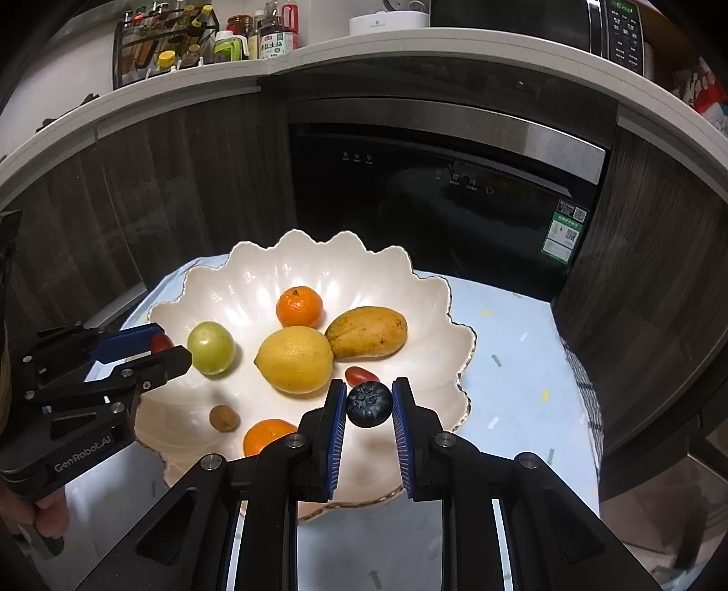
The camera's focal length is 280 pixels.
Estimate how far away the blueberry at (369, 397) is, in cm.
11.9
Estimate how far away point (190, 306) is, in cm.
24.6
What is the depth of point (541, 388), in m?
0.229
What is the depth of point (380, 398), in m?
0.114
